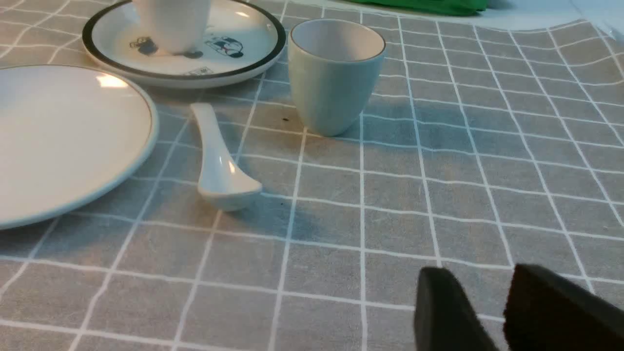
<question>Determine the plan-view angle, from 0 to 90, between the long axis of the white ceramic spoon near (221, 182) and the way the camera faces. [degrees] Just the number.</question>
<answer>30</answer>
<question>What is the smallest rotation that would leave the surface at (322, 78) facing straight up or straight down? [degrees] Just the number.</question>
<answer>79</answer>
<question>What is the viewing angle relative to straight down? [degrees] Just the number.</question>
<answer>48</answer>
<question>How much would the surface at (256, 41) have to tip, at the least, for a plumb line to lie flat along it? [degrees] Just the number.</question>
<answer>73</answer>
